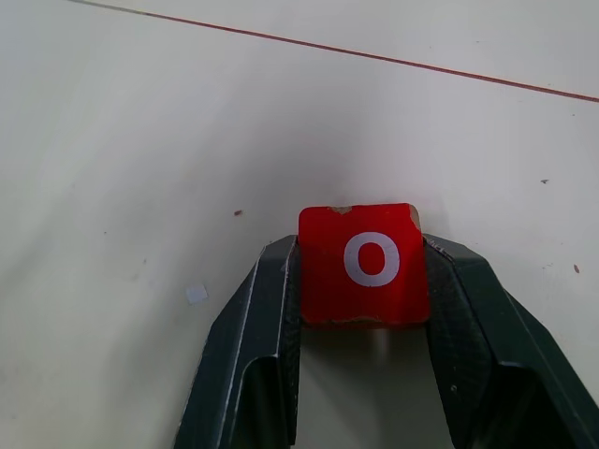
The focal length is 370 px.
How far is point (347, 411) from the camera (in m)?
0.09
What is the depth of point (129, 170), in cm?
12.8
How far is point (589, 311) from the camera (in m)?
0.09
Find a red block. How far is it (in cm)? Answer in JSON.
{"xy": [362, 252], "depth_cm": 9.3}
